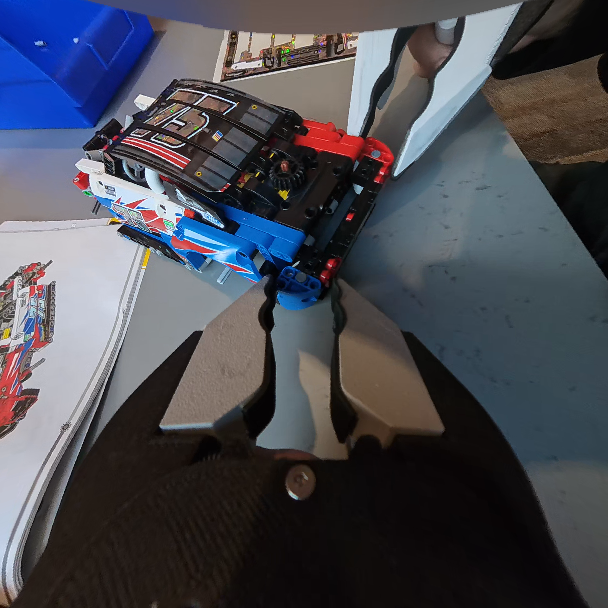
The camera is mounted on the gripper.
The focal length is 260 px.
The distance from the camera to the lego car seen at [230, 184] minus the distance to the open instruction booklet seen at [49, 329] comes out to -63 mm.
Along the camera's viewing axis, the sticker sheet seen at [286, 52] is 285 mm out.
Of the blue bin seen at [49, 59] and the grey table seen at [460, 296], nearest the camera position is the grey table.
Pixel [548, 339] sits 145 mm from the camera.
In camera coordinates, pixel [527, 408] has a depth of 135 mm.
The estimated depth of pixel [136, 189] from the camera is 155 mm.
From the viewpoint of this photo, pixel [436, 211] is 186 mm away.
